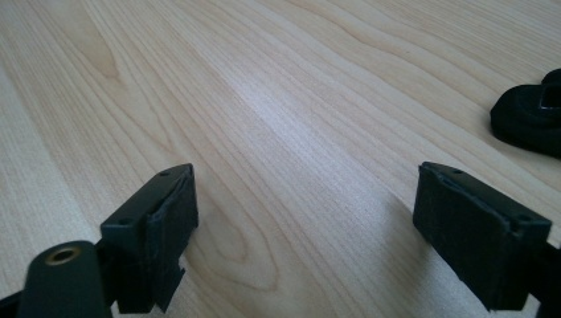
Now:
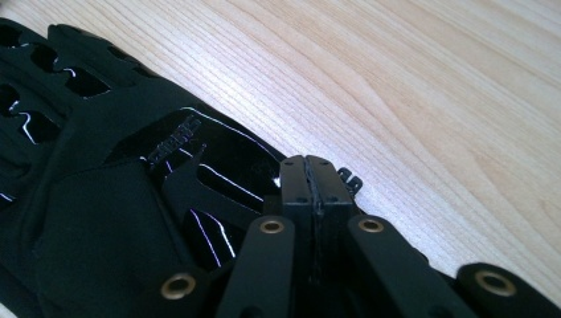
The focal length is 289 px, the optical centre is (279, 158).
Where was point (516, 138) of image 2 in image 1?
out of view
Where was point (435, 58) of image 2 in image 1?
out of view
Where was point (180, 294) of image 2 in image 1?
on the gripper
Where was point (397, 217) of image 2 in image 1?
out of view
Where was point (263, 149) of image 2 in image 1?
out of view
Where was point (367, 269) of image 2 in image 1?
on the gripper
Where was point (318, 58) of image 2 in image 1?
out of view
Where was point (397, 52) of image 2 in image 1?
out of view
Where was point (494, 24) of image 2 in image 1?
out of view
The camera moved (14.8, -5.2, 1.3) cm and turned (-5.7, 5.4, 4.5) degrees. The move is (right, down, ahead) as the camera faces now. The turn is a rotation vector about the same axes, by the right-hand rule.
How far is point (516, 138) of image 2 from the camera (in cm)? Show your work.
In image 1: out of view, so can't triangulate
Depth by eye ≈ 13.9 cm
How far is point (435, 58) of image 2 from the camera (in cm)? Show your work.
In image 1: out of view, so can't triangulate
Depth by eye ≈ 15.5 cm
